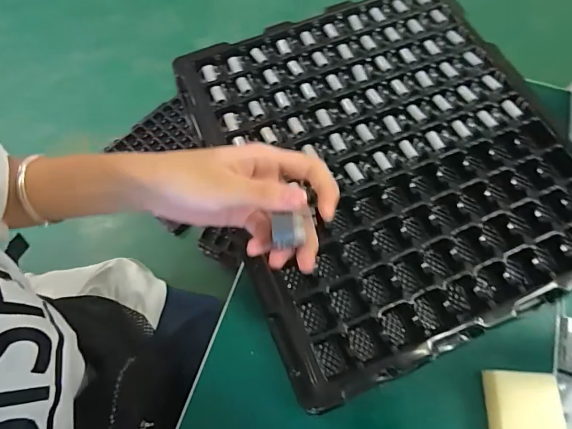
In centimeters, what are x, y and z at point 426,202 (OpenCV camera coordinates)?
(13.8, -1.3, 40.5)

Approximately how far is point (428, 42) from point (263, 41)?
7.88 inches

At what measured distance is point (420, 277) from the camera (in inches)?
15.86

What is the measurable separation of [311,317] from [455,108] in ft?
0.903

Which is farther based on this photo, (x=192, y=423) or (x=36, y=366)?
(x=192, y=423)

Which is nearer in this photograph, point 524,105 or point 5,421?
point 5,421

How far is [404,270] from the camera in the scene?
40.4cm

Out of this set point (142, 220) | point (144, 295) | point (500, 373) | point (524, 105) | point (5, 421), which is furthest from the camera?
point (142, 220)

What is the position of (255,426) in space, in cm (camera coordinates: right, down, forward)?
(-2.8, 18.8, 38.1)

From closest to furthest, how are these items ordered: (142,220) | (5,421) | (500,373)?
(5,421) < (500,373) < (142,220)

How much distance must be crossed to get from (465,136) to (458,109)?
0.032 meters

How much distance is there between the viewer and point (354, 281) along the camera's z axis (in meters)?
0.378

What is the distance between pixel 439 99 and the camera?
45.2 centimetres

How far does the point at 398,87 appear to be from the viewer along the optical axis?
457 millimetres

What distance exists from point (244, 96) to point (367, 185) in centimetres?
17.5

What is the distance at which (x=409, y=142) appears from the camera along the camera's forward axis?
1.414ft

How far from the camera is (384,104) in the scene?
0.449 metres

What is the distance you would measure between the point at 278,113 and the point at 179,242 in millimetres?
830

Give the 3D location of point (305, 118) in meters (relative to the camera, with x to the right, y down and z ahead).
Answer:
(0.021, -0.106, 0.440)

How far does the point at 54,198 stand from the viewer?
0.320 m

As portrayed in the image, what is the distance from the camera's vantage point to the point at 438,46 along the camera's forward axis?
0.480m

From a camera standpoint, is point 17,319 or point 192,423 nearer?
point 17,319

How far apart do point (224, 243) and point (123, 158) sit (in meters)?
0.795
